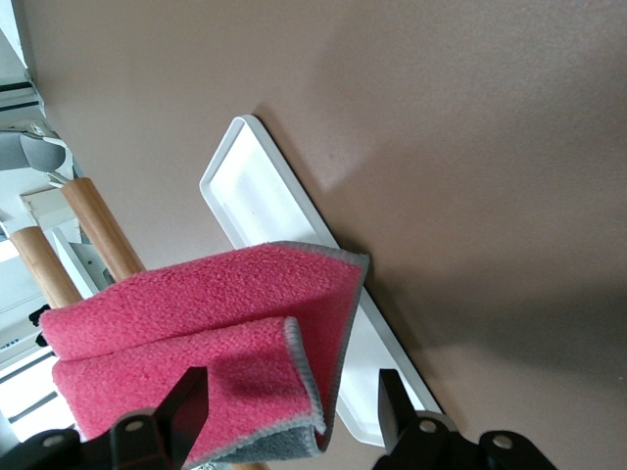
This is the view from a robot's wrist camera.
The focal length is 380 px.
- How much further from the lens than the spot at (472, 405) is the spot at (182, 157)? Give it in cm.
- approximately 11.6 cm
- What depth does the camera see the spot at (390, 220) at? Give it in cm.
- approximately 18.0 cm
- Give me the depth of the spot at (501, 33). Give it in cm.
- approximately 11.4 cm
- closest to cam between the spot at (24, 76) and the spot at (563, 443)?
- the spot at (563, 443)
- Quick one: depth of the spot at (31, 71)? Give it in cm.
- approximately 54.5 cm
- Distance of the spot at (390, 220) relative to the spot at (501, 33)? Give it in cm.
- approximately 8.7 cm
